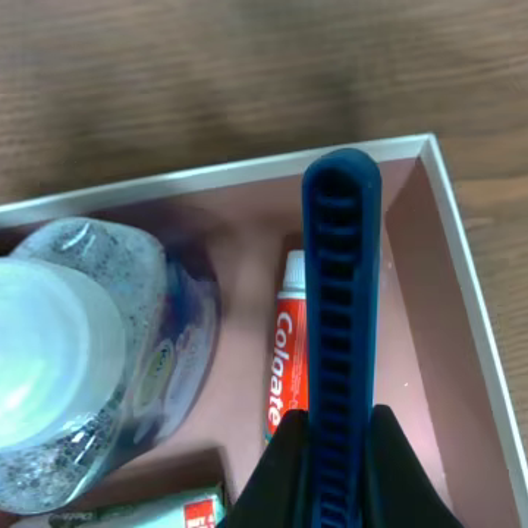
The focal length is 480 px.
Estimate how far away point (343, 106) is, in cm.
25.1
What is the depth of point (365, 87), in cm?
25.3
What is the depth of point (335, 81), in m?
0.25
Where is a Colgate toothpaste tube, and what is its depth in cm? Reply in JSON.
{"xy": [289, 339], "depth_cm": 20.5}
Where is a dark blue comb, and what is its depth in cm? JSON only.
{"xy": [342, 184], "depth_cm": 6.8}
